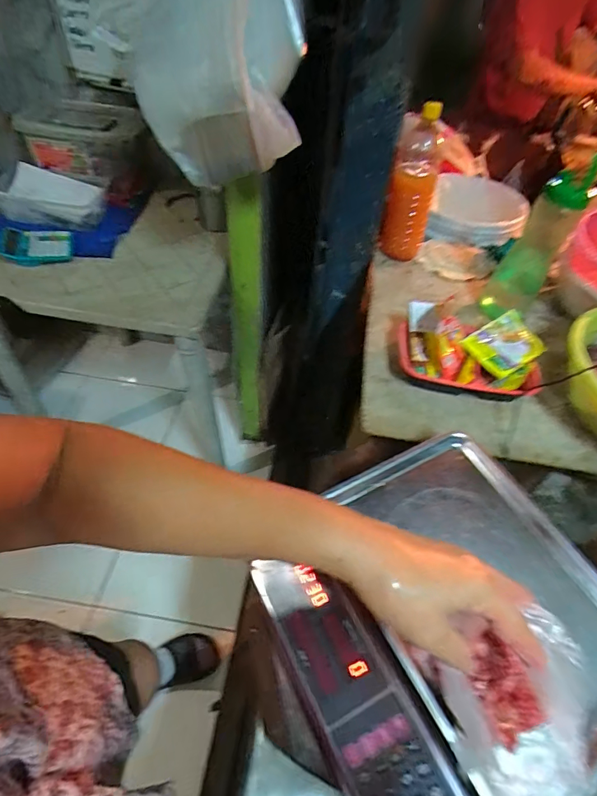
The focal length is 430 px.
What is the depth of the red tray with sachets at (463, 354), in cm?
70.3
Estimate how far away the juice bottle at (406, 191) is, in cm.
87.3
